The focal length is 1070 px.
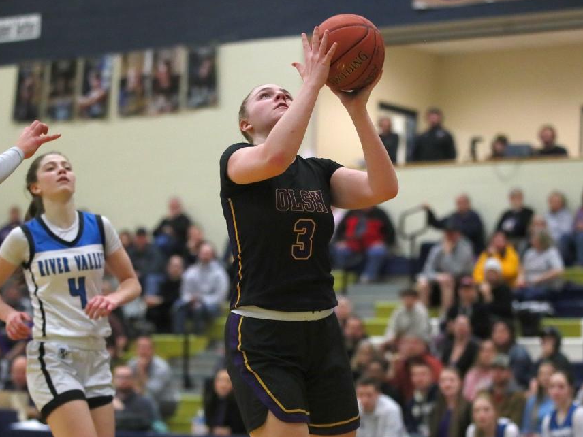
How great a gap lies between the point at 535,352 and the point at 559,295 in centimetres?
155

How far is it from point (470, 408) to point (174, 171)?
920 cm

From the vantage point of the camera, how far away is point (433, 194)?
625 inches

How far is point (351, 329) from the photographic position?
39.1 feet

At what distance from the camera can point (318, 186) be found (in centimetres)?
439

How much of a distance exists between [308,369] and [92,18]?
15.7 m

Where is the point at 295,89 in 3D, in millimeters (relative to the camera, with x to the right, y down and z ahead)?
(68, -1993, 16564)

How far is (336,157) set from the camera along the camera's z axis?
16919 millimetres

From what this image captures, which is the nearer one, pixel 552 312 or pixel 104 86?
pixel 552 312

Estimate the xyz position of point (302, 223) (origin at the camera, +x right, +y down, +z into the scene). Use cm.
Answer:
(4, 2, 420)

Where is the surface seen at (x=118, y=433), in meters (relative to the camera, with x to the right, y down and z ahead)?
(-1.56, 1.93, 9.66)

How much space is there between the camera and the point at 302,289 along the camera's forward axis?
4.19 meters

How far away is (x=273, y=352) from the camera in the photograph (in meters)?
4.12

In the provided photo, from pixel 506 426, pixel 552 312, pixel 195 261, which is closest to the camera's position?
pixel 506 426

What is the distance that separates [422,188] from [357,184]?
11.6m

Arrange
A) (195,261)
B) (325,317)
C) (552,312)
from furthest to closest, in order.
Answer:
(195,261) → (552,312) → (325,317)

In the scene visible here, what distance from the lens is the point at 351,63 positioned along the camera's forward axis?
414 centimetres

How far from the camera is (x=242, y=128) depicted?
14.6ft

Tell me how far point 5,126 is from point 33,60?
1.32 m

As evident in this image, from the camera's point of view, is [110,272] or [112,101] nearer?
[110,272]

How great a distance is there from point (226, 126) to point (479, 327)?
6.76 metres

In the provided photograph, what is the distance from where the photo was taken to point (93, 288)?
5.47 m

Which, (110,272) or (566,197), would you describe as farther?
(566,197)
